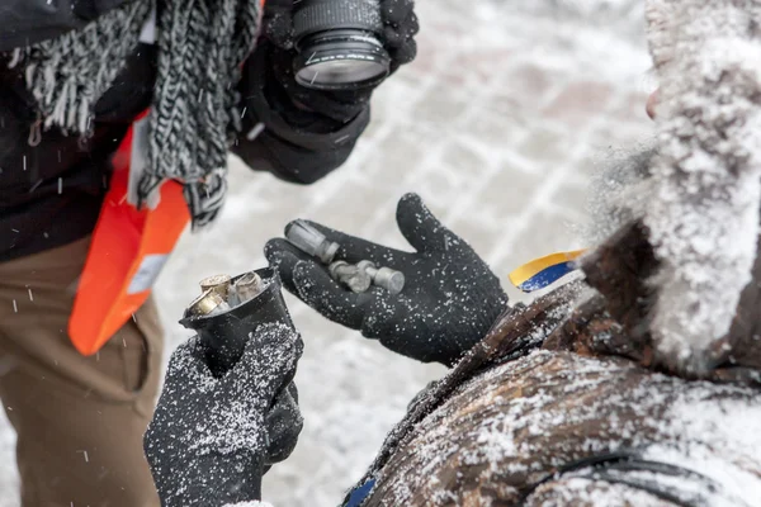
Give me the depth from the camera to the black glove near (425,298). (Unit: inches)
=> 38.7 in, roughly.
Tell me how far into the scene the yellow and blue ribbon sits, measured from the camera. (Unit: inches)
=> The yellow and blue ribbon sits about 32.0 in away.
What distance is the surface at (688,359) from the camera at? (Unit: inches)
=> I'd say 24.7 in.
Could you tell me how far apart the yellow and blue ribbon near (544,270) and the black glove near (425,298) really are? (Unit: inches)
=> About 7.3 in.
